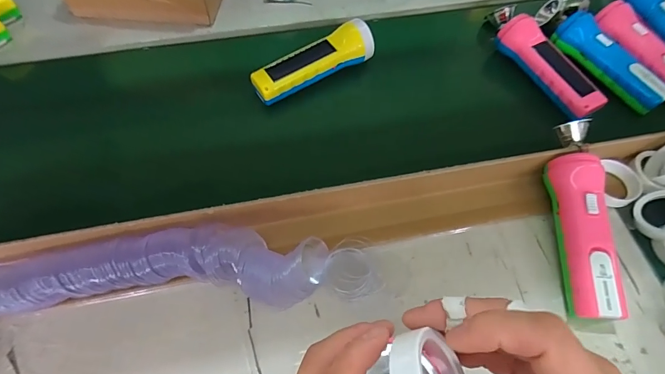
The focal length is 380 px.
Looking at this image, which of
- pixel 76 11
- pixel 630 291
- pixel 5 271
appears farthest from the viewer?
pixel 76 11

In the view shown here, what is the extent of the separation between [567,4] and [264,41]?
0.451 meters

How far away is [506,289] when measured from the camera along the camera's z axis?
14.43 inches

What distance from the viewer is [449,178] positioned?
38.2 cm

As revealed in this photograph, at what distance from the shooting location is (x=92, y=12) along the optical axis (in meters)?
0.545

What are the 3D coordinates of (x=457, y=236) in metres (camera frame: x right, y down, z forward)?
(0.129, 0.052, 0.391)

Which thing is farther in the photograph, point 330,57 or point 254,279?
point 330,57

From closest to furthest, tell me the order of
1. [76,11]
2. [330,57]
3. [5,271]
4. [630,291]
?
[5,271] → [630,291] → [330,57] → [76,11]

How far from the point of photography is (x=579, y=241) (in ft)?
1.170

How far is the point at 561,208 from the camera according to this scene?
0.381 metres

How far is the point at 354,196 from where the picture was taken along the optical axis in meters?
0.370

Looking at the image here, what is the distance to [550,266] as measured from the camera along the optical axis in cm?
38.0

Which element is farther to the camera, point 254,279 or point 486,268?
point 486,268

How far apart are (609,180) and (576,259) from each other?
14.4cm

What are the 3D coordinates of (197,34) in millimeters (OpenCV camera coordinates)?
(-198, -223, 554)

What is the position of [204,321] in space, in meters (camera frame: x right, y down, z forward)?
(-0.119, 0.125, 0.339)

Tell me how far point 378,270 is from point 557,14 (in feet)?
1.537

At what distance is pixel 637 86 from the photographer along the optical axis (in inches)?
19.29

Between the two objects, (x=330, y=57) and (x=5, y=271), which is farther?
(x=330, y=57)

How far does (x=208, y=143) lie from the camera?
643mm

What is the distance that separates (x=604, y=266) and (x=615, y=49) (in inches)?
12.69

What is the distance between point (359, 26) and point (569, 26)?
0.282 m

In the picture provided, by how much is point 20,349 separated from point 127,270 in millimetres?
120
